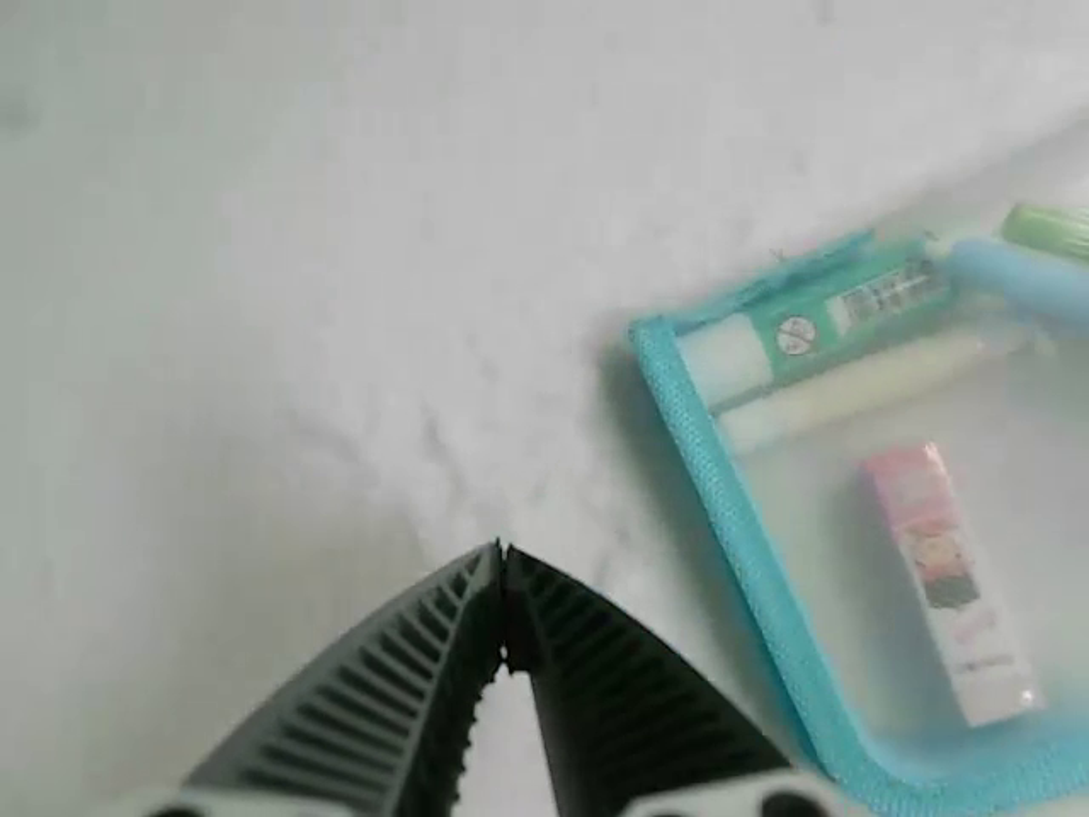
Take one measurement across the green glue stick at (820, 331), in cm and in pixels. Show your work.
Real size ≈ 2.2 cm
Edge pixels: (801, 283), (834, 365)
Size in pixels = √((834 - 801)² + (365 - 283)²) = 88 px
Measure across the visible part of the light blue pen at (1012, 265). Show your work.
Real size ≈ 1.2 cm
Edge pixels: (1004, 294), (1018, 247)
Size in pixels = √((1018 - 1004)² + (294 - 247)²) = 49 px
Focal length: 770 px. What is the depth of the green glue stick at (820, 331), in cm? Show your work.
Distance from the camera = focal length · real size / size in pixels = 770 · 2.2 / 88 = 19.3 cm
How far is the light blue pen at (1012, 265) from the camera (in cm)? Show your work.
Distance from the camera = focal length · real size / size in pixels = 770 · 1.2 / 49 = 18.9 cm
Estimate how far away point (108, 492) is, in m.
0.237
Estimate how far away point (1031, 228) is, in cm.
18.0
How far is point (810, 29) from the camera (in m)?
0.213
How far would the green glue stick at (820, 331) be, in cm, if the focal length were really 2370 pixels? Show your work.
Distance from the camera = focal length · real size / size in pixels = 2370 · 2.2 / 88 = 59.2 cm
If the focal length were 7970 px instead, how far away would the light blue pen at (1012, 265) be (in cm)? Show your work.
Distance from the camera = focal length · real size / size in pixels = 7970 · 1.2 / 49 = 195.2 cm
